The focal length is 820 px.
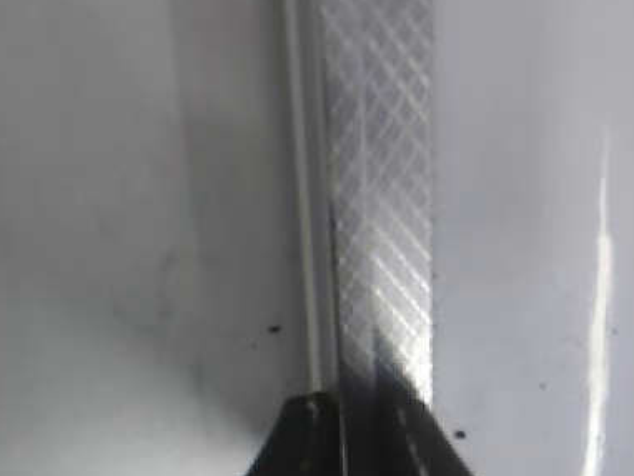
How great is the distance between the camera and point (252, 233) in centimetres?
10.8

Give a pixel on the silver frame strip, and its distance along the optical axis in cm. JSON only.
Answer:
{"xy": [376, 122], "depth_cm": 10.3}

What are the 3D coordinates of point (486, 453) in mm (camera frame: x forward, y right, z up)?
(130, 27, -34)

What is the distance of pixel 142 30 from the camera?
0.096 m

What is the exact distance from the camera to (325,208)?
0.347 ft

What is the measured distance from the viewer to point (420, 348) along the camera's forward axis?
114 mm

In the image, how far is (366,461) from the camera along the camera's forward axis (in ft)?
0.380

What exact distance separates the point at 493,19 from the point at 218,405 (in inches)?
2.52

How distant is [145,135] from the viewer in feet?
0.329

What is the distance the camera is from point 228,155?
10.4 cm

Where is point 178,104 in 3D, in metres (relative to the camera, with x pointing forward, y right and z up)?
(0.100, -0.017, 0.016)

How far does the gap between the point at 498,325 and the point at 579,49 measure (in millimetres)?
41

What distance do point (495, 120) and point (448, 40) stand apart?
13 mm

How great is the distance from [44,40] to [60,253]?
0.084ft

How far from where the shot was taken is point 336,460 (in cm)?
11.3
